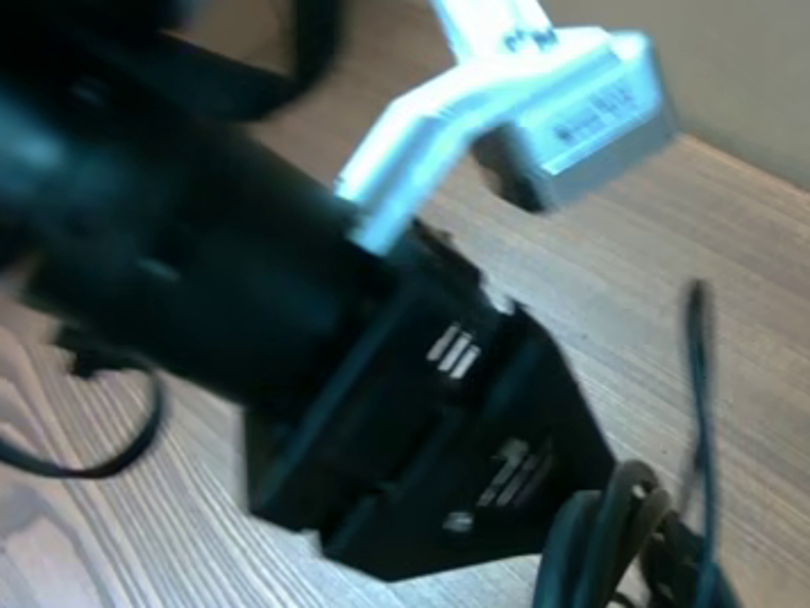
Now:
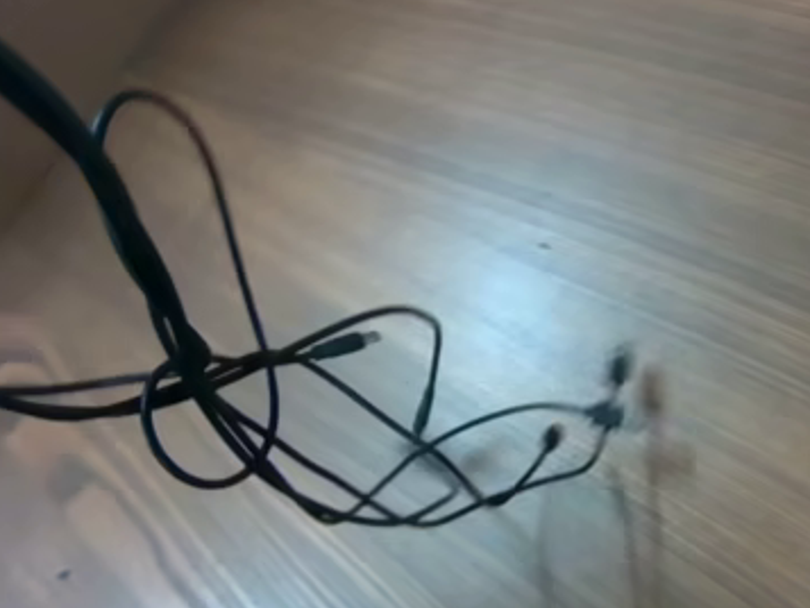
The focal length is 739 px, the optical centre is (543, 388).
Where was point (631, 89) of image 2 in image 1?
[676, 261]
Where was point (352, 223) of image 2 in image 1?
hidden
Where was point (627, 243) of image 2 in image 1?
[655, 399]
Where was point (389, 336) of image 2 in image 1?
hidden
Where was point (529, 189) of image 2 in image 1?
[568, 328]
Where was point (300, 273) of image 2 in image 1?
hidden
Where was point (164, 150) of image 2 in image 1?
hidden
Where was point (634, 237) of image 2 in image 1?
[662, 395]
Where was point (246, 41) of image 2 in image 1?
[307, 122]
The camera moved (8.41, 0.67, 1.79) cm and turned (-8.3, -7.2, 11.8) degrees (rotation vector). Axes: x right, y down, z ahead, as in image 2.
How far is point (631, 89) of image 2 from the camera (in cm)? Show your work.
Same point in image 1: (676, 261)
Lens distortion: small
Without the rotation = (676, 261) rotated by (8.3, 7.2, -11.8) degrees = (739, 105)
Parallax in x = 739 - 631 = 108 px
Pixels from centre = 739 - 543 = 196 px
Depth = (focal length × move right - pixels from centre × move ahead) / parallax = (739 × 8.41 - 196 × 1.79) / 108 = (6214.99 - 350.84) / 108 = 5864.15 / 108 = 54.3 cm
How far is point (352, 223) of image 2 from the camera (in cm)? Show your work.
Same point in image 1: hidden, so can't triangulate
Estimated depth ≈ 60.9 cm
